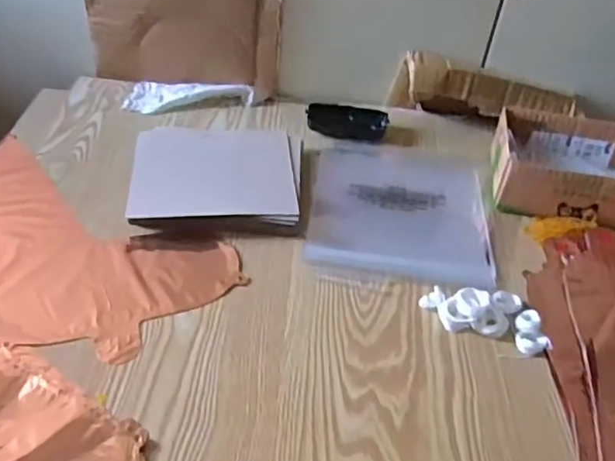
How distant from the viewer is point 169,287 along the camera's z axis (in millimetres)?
596

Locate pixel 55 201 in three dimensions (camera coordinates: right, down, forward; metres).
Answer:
(-0.304, -0.035, 0.679)

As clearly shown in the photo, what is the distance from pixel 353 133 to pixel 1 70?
685 millimetres

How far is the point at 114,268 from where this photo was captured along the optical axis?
2.001 feet

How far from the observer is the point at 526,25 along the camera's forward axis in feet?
3.881

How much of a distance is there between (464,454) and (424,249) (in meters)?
0.237

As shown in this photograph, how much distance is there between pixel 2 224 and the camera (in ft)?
2.118

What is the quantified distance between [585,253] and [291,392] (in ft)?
1.207

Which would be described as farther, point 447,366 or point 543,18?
point 543,18

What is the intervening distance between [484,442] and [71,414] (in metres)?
0.345

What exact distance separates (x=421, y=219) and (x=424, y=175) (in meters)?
0.085

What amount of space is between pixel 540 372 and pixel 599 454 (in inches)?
3.20

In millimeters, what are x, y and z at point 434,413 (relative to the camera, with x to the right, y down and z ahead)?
(107, 157, 521)

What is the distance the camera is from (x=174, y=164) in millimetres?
713

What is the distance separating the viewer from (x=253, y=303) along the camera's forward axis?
59.0 cm

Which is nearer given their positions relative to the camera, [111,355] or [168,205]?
[111,355]

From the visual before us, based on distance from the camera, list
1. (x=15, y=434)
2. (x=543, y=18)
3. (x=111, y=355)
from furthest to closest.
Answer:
(x=543, y=18) → (x=111, y=355) → (x=15, y=434)

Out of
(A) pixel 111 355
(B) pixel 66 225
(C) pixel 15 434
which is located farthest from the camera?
(B) pixel 66 225

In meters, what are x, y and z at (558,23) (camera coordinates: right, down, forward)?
(0.468, -0.392, 1.153)

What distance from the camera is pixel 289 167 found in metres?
0.730

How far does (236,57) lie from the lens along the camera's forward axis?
886 millimetres

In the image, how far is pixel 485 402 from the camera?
536 millimetres
